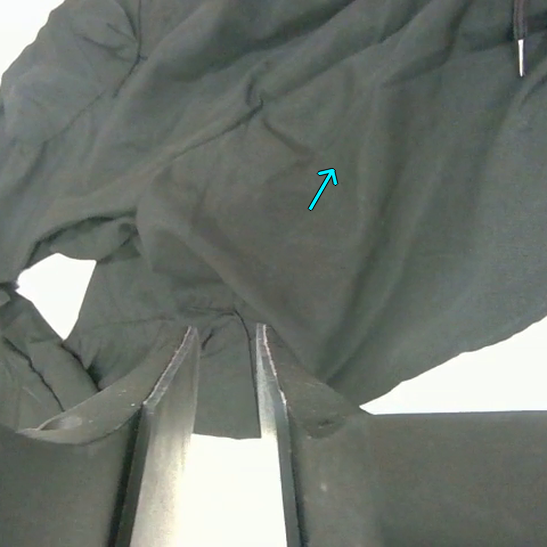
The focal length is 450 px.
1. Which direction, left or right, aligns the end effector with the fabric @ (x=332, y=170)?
Right
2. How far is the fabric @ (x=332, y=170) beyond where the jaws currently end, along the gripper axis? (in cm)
15.4 cm
